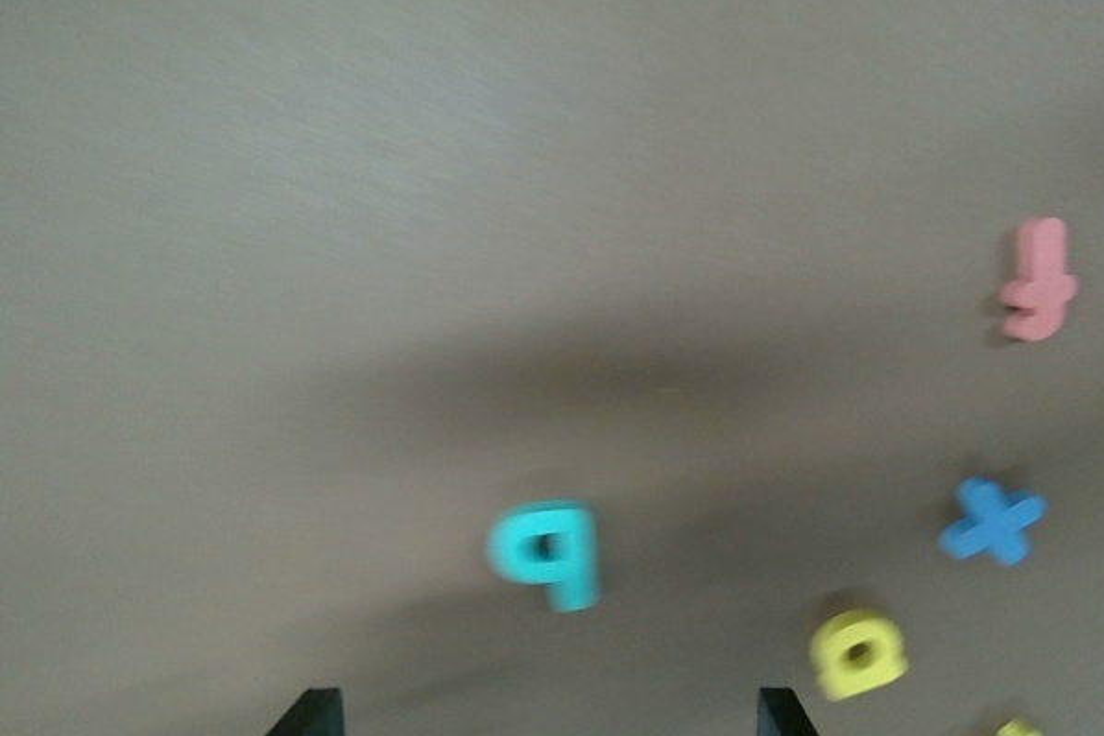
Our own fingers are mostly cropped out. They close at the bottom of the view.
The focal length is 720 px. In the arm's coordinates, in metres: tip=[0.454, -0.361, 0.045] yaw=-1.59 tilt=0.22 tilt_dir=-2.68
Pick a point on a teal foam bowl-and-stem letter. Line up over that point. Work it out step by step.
Teal foam bowl-and-stem letter: pixel (547, 552)
Going straight down, the gripper lands at: (544, 598)
Gap right in the picture ≈ 0.002 m
Gap up in the picture ≈ 0.015 m
Picture right, in the arm's axes = (cos(yaw), sin(yaw)) = (cos(-1.59), sin(-1.59)) = (-0.019, -1.000)
Picture up, in the arm's axes = (-sin(yaw), cos(yaw)) = (1.000, -0.019)
Move = gap right × picture right + gap up × picture up = 0.002 × (-0.019, -1.000) + 0.015 × (1.000, -0.019) = (0.015, -0.002) m
Goal = tip + move = (0.454, -0.361) + (0.015, -0.002) = (0.469, -0.363) m
Distance to move = √(0.015² + (-0.002)²) = 0.015 m
Already lined up (within 0.02 m)? 0.015 < 0.02, so yes
